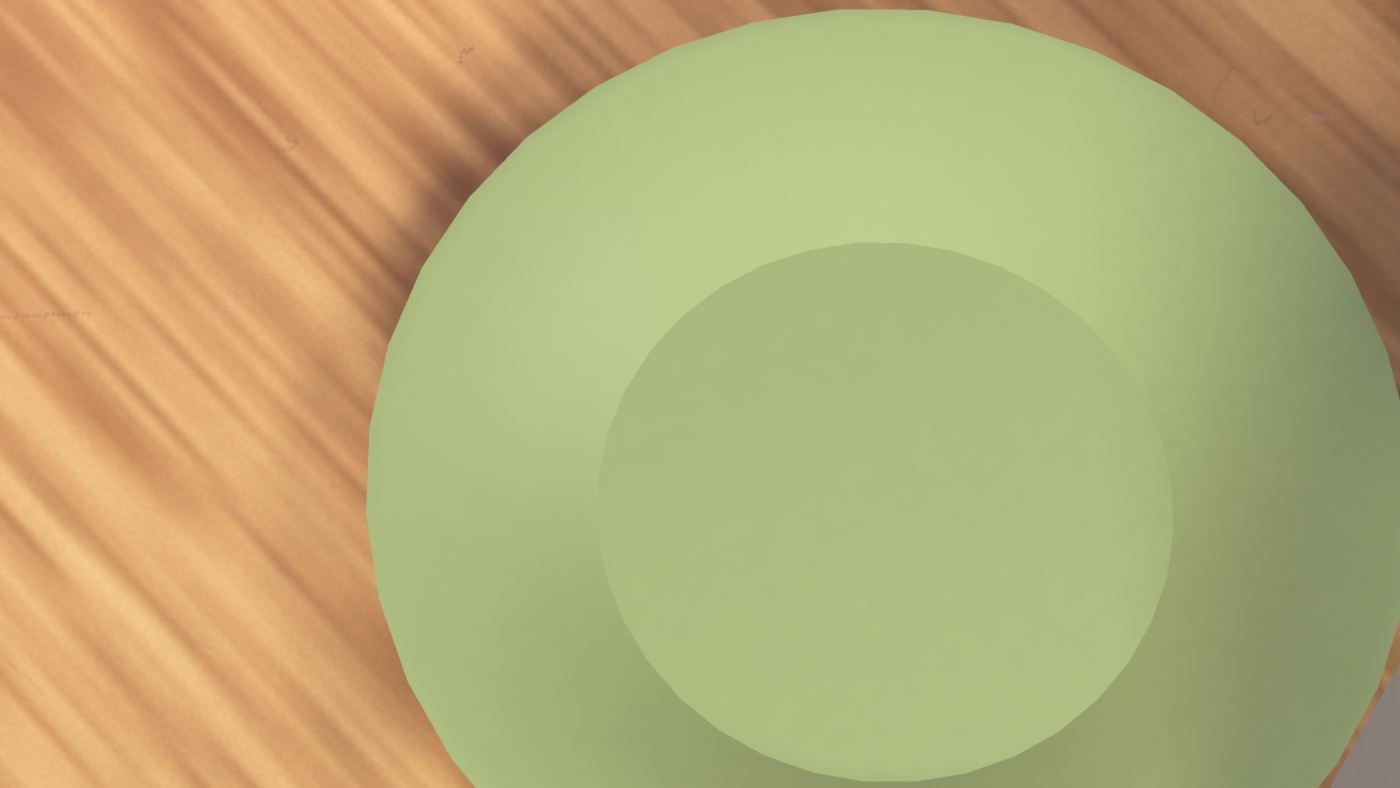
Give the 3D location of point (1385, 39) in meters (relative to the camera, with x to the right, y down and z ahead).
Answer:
(0.115, -0.059, 0.633)

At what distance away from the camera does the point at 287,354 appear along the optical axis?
0.610 meters

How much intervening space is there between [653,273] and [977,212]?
2.11 inches

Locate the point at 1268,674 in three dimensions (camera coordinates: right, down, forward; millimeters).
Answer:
(87, 43, 577)

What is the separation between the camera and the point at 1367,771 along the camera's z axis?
39.7 centimetres

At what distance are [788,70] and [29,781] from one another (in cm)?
16.5

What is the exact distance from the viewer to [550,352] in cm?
60.0

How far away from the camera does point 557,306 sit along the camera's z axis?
0.602m

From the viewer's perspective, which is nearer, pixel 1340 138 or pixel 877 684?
pixel 877 684

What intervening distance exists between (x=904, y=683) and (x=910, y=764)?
13mm

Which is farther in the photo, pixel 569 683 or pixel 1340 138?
pixel 1340 138

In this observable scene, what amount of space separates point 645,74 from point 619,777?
11.6 cm

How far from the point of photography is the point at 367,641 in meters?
0.592

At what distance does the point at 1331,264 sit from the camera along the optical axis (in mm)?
598

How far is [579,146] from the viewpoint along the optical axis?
0.606 metres

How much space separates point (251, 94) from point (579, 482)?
9.0cm

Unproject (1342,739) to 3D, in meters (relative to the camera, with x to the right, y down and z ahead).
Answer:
(0.096, 0.052, 0.568)

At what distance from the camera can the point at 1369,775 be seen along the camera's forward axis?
15.60 inches

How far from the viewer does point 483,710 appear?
22.49 inches

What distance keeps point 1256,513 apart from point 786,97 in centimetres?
10.1
